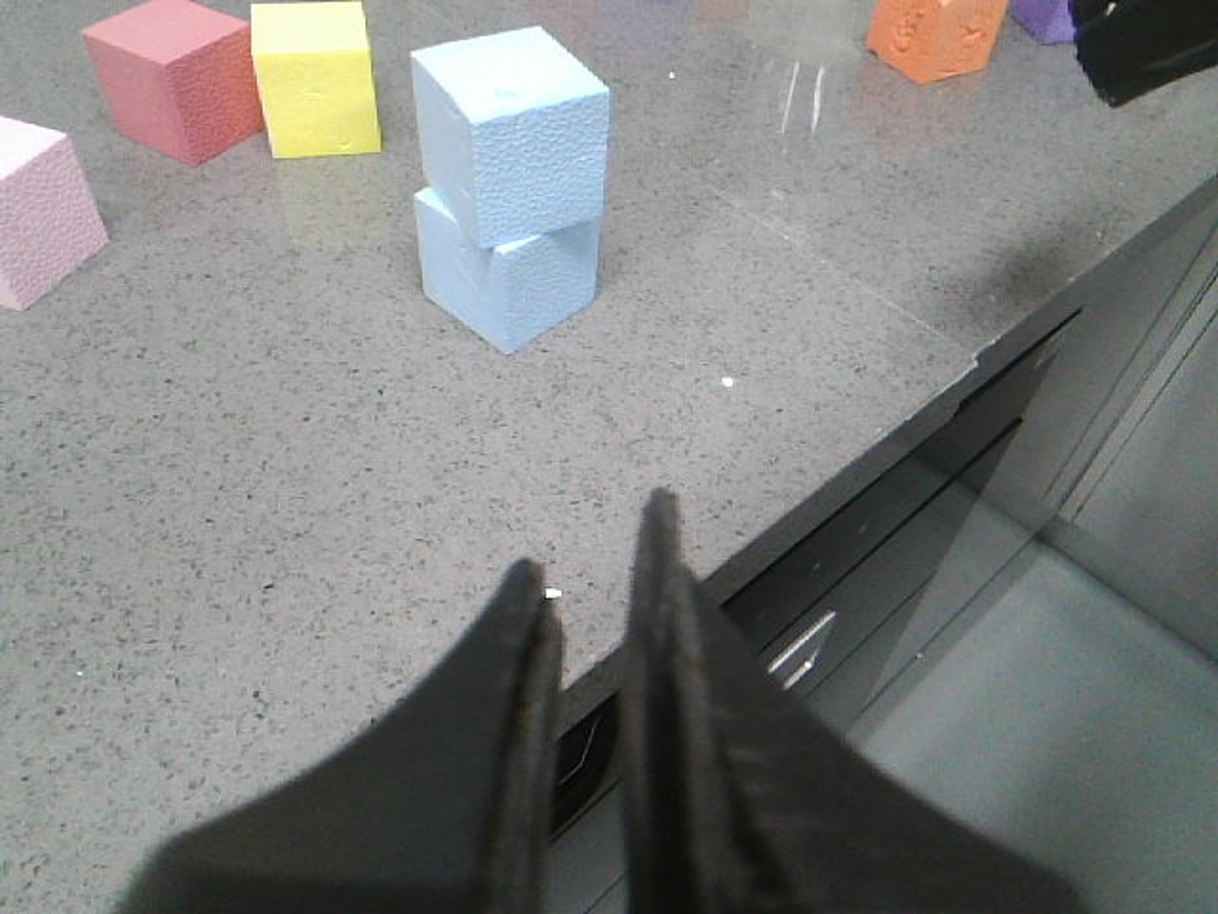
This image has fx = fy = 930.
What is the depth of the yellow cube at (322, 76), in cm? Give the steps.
Physical size ≈ 5.8 cm
Endpoints: (259, 84), (371, 71)
Size in pixels = √((371 - 259)² + (84 - 71)²) = 113 px
Distance = focal length · physical size / size in pixels = 930 · 5.8 / 113 = 47.7 cm
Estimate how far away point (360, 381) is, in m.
0.415
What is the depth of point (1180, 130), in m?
0.620
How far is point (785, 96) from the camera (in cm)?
62.0
